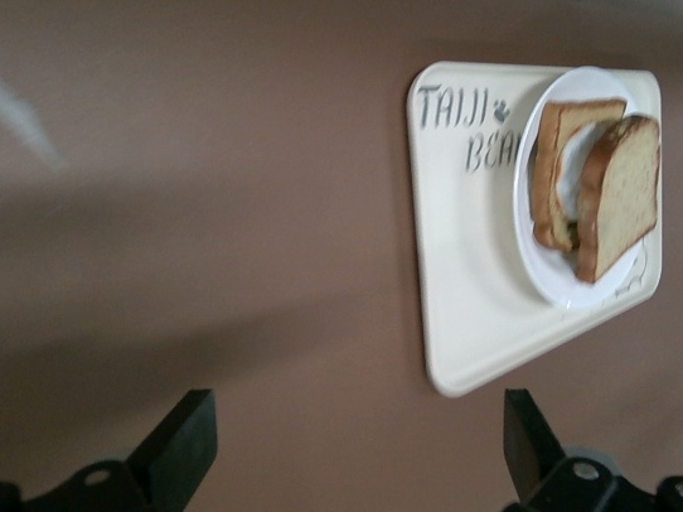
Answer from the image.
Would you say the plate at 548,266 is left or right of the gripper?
right
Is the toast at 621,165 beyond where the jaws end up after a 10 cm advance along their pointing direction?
yes
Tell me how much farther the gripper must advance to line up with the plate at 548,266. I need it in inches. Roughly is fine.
12 in
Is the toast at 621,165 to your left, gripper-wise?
no
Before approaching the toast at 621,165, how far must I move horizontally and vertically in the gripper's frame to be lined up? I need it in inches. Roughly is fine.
right 8 in, up 3 in
